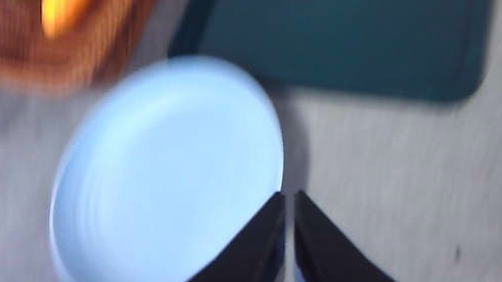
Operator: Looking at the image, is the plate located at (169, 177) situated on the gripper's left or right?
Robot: Relative to the end effector, the plate located at (169, 177) falls on the left.
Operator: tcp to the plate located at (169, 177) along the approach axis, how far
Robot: The forward offset of the plate located at (169, 177) from the gripper's fingertips along the gripper's pointing direction is 20.9 cm.
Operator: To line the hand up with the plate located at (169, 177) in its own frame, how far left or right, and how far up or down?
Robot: To center the plate located at (169, 177) on the tool axis, the gripper moves 9.4 cm left and 12.0 cm down.
